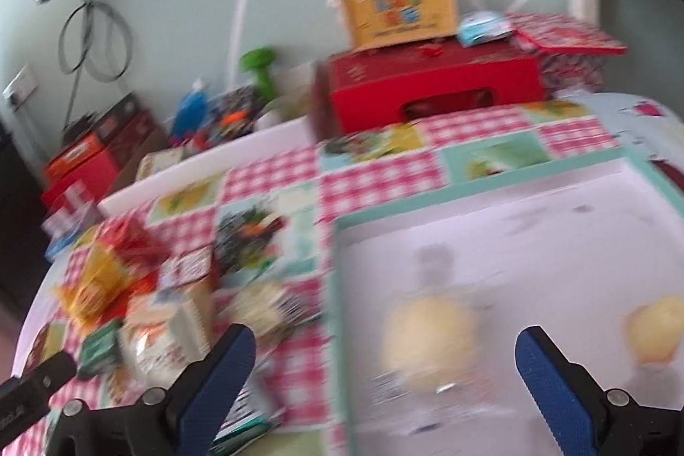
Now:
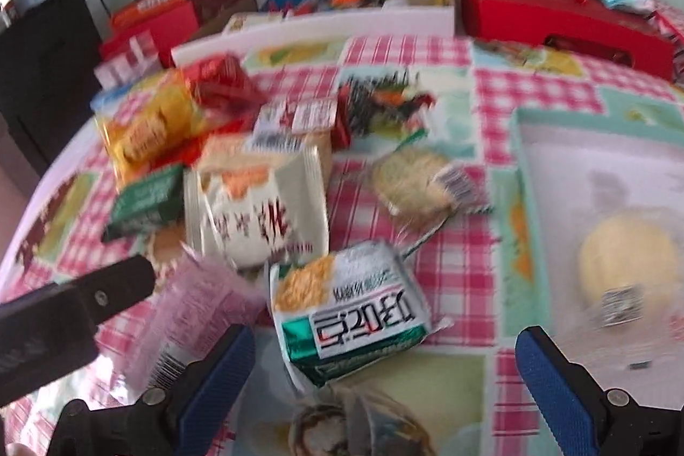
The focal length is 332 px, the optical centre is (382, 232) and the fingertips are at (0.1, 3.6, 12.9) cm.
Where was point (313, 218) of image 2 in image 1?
[197, 351]
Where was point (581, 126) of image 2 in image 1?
[405, 209]
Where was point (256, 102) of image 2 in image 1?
[163, 252]
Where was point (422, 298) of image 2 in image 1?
[266, 396]
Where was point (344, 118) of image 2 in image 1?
[216, 261]
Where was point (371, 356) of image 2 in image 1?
[239, 439]
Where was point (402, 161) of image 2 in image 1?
[251, 294]
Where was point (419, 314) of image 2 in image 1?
[258, 409]
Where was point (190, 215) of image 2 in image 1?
[127, 360]
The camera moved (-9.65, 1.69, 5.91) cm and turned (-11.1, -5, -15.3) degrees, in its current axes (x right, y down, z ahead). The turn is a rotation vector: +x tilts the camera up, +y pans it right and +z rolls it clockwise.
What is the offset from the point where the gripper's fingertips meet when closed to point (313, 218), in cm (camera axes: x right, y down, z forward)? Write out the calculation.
Match in image 1: (197, 351)
Lens distortion: too large to triangulate
Estimated depth ≈ 17.0 cm
Right of the camera = (x - centre x) · depth / focal length = (313 - 382) · 17.0 / 332 = -3.5 cm
Down from the camera = (y - centre y) · depth / focal length = (218 - 232) · 17.0 / 332 = -0.7 cm
From the fingertips = (right, down, depth) - fingertips = (-3.5, -0.7, 17.0) - (0.1, 3.6, 12.9) = (-3.6, -4.3, 4.1) cm
Would closing now pinch that exact spot? no
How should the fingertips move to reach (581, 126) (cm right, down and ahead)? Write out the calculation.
Match in image 1: (405, 209)
Lens distortion: too large to triangulate
Estimated depth ≈ 20.3 cm
Right of the camera ≈ 14.6 cm
Down from the camera ≈ -7.8 cm
From the fingertips = (right, down, depth) - fingertips = (14.6, -7.8, 20.3) - (0.1, 3.6, 12.9) = (14.5, -11.4, 7.4) cm
Would closing now pinch that exact spot? no
